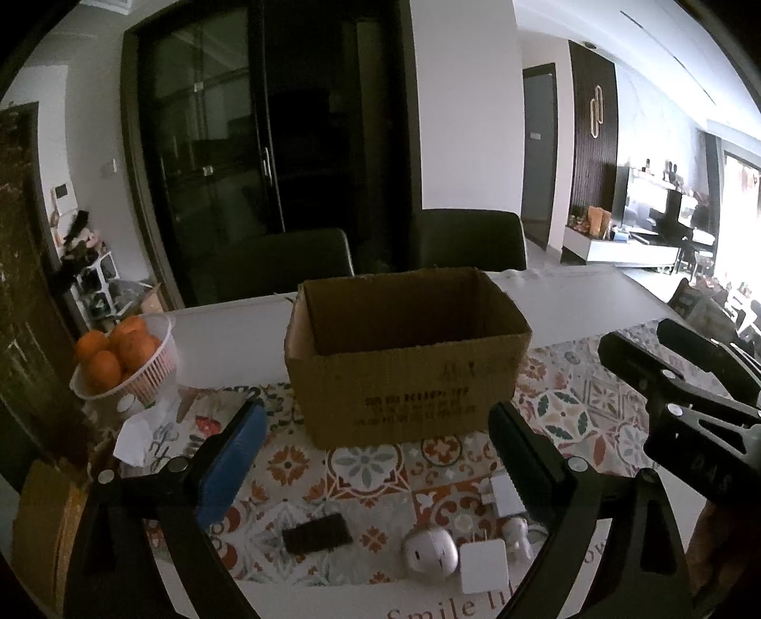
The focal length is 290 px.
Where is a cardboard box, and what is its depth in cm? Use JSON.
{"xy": [395, 357], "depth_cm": 24.0}
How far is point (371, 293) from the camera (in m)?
0.36
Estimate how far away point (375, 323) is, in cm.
39.0
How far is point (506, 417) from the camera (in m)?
0.09
